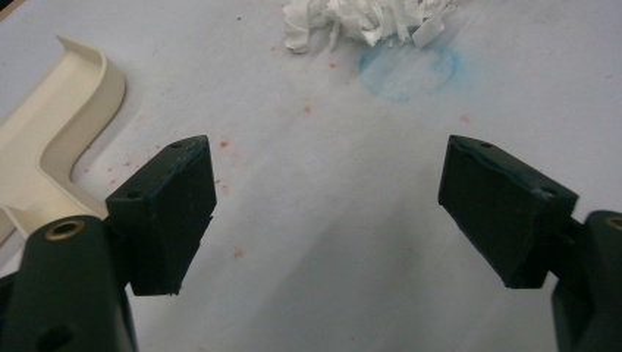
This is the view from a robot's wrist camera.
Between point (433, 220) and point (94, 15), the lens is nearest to point (433, 220).
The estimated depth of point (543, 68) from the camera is 0.133 metres.
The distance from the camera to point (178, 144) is 0.100 metres.
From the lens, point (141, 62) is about 0.216 metres away.
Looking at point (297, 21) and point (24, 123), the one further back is point (24, 123).
